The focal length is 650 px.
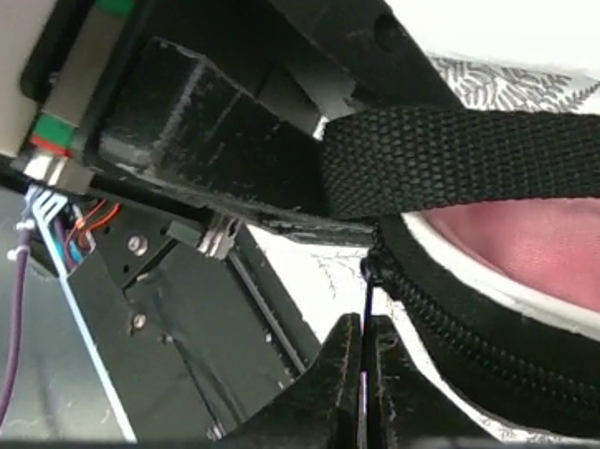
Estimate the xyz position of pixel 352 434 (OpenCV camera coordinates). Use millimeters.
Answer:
(7, 29, 87)

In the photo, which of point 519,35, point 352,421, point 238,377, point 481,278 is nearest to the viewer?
point 352,421

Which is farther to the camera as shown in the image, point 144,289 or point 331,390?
point 144,289

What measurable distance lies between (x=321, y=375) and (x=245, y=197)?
0.037m

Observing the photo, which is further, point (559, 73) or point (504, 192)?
point (559, 73)

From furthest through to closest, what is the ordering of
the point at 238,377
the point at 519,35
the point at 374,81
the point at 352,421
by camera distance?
the point at 238,377
the point at 519,35
the point at 374,81
the point at 352,421

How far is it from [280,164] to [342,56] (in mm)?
25

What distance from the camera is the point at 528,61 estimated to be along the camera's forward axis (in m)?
0.330

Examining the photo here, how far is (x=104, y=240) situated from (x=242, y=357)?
157 millimetres

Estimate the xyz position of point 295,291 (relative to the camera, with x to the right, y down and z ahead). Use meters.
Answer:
(-0.002, 0.042, 0.407)

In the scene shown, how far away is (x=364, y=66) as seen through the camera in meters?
0.131

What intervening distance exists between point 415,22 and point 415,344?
176mm

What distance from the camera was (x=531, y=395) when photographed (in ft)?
0.333

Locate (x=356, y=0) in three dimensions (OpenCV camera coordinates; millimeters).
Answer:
(11, -43, 126)

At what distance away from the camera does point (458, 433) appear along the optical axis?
0.258ft

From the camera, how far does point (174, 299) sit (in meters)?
0.454

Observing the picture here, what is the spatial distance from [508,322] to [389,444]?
3.9 cm

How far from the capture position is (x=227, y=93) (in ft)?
0.361

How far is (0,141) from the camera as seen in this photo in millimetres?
111

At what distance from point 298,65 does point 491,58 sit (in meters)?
0.233

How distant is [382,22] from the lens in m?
0.134

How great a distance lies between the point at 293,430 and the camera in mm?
82
